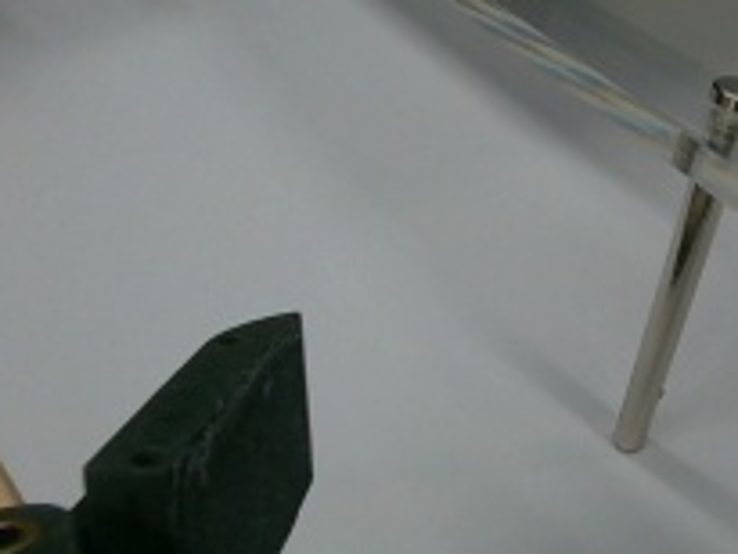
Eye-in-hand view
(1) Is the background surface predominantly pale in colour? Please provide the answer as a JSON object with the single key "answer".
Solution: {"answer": "yes"}
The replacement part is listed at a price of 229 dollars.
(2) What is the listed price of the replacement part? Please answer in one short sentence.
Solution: The listed price is 229 dollars.
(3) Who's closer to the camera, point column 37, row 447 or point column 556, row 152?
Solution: point column 37, row 447
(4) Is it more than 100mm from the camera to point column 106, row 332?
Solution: yes
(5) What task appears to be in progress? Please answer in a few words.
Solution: Possibly approaching or handling a metal-legged object
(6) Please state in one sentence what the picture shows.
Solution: The picture shows a dark gripper finger at the lower left and, at the right, a shiny metal rod attached to a transparent piece, against a pale grey surface.
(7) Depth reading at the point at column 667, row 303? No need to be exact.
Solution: 122mm
